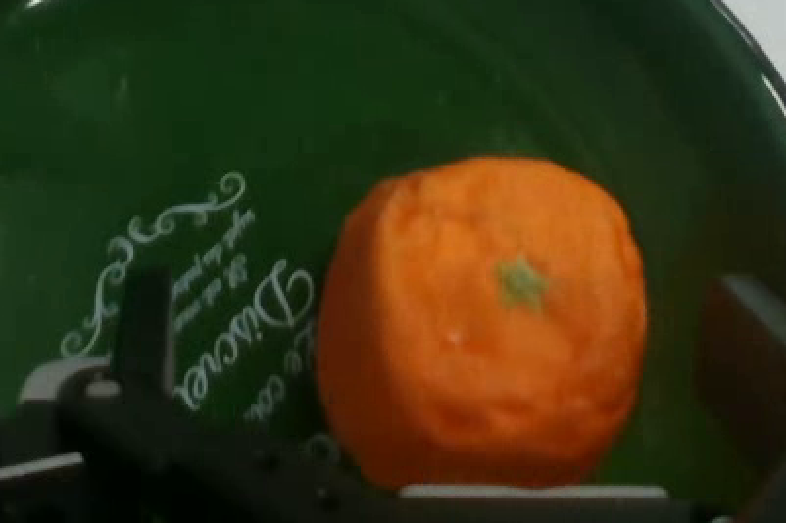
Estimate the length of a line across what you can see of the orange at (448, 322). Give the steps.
Real size: about 5.8 cm
Opposite edges: (317, 324), (647, 320)
Apparent size = sqrt((647 - 317)^2 + (324 - 320)^2) = 330 px
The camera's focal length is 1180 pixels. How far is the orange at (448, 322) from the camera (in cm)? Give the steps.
Distance = focal length * real size / apparent size = 1180 * 5.8 / 330 = 20.7 cm
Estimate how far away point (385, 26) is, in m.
0.267
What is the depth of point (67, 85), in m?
0.265
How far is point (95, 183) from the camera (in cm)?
25.7
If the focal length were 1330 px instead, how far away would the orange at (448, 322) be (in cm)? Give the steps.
Distance = focal length * real size / apparent size = 1330 * 5.8 / 330 = 23.4 cm
